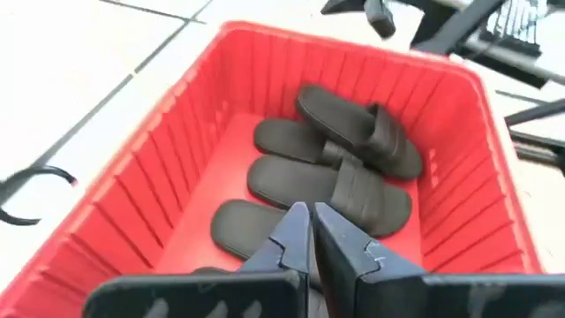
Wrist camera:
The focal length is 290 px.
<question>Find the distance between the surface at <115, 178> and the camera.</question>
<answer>Somewhere near 26.4 cm.</answer>
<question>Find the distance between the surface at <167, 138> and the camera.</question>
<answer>Somewhere near 34.2 cm.</answer>
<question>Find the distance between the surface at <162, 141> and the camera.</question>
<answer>Somewhere near 33.2 cm.</answer>
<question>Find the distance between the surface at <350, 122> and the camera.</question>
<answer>Somewhere near 47.1 cm.</answer>
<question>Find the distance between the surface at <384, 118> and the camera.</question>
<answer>Somewhere near 47.2 cm.</answer>
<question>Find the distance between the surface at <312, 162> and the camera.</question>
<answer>Somewhere near 50.5 cm.</answer>
